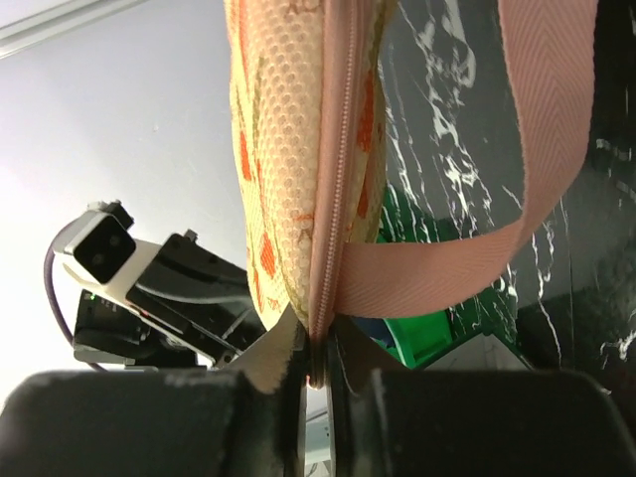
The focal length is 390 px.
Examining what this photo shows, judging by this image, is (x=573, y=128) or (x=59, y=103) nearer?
(x=573, y=128)

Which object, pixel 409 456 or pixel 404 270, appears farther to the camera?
pixel 404 270

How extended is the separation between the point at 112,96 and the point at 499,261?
71.4 cm

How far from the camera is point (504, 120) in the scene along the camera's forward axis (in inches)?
6.96

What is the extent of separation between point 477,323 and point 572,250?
0.17 m

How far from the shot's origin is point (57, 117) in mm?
649

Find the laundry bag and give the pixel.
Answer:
(278, 149)

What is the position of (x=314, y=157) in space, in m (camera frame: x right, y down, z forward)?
(-0.002, -0.022, 0.101)

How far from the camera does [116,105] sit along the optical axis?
66.0 centimetres

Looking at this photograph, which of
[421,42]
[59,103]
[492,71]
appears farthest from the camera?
[59,103]

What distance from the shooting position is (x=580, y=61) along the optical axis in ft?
0.38

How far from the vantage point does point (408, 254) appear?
0.12 m

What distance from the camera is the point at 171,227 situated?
2.531 feet

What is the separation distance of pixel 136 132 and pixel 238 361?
71.3cm

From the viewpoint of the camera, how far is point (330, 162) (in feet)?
0.33

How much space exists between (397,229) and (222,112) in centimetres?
41.9

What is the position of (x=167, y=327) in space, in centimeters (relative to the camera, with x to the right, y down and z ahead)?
(-11.8, 6.5, 29.7)

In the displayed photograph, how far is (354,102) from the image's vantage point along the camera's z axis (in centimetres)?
9.9
